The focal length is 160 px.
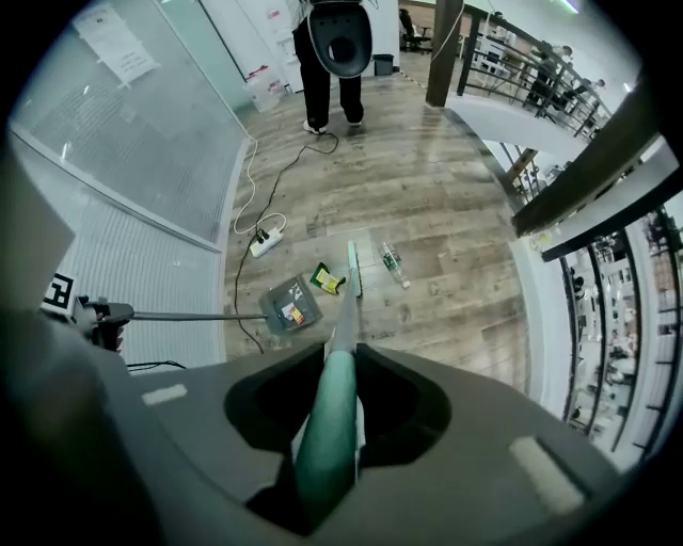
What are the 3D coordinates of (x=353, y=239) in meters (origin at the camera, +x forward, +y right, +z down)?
(0.856, 0.062, -0.149)

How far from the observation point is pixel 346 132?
1103 millimetres

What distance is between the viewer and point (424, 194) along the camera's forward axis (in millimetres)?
858

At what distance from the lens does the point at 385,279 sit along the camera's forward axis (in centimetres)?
77.8

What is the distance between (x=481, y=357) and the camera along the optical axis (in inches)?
23.54

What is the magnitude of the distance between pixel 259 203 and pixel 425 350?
4.443 feet

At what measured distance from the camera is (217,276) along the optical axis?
0.90 meters

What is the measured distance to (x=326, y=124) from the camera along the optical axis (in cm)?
107.1

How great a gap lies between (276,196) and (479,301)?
1.38 metres

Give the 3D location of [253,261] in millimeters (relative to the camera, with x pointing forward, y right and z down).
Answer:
(931, -550, -33)

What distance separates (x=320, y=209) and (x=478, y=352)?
3.831 ft

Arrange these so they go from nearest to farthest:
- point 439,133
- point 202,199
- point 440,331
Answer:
point 440,331 < point 202,199 < point 439,133

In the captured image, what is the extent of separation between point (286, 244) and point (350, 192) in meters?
0.50

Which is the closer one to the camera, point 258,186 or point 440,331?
point 440,331

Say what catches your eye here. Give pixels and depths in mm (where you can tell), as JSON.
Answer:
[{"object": "green broom handle", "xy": [330, 421]}, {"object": "pan", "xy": [290, 307], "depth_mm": 795}, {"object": "bottle", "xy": [396, 266], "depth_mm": 744}, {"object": "wrapper", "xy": [326, 278], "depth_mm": 804}]

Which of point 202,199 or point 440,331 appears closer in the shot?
point 440,331

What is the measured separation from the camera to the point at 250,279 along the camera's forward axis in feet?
2.97

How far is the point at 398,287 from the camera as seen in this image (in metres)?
0.76
